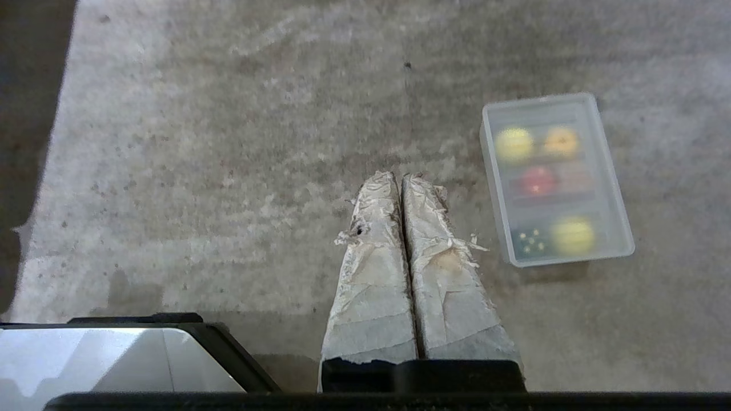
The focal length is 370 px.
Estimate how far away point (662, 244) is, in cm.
62.8
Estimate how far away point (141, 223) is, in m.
0.694
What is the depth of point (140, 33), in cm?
80.2
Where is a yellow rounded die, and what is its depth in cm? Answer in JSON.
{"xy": [514, 140], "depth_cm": 62.1}
